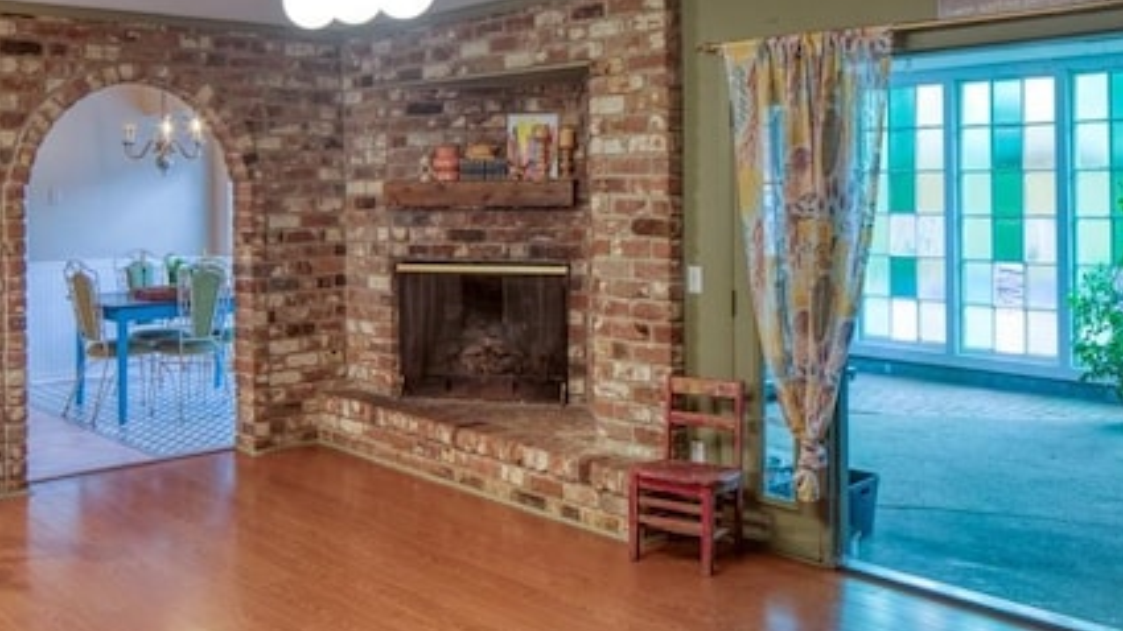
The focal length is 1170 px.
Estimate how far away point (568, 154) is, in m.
5.90
